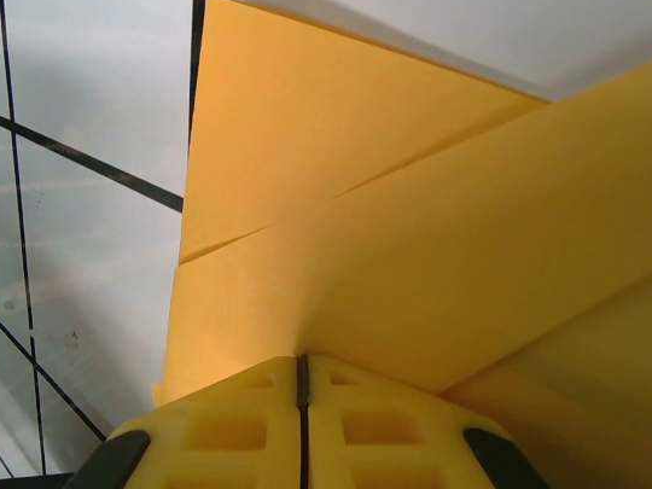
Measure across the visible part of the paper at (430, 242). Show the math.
Actual span ≈ 3.2 cm
Opposite edges: (399, 171), (485, 368)
Span in pixels = √((485 − 399)² + (368 − 171)²) = 215 px
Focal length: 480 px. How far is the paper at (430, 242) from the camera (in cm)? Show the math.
Depth = focal length × actual span ÷ span in pixels = 480 × 3.2 ÷ 215 = 7.1 cm
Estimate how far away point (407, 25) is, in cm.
6.8
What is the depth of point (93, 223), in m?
0.141
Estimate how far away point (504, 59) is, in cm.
6.1
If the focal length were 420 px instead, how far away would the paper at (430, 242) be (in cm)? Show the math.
Depth = focal length × actual span ÷ span in pixels = 420 × 3.2 ÷ 215 = 6.3 cm
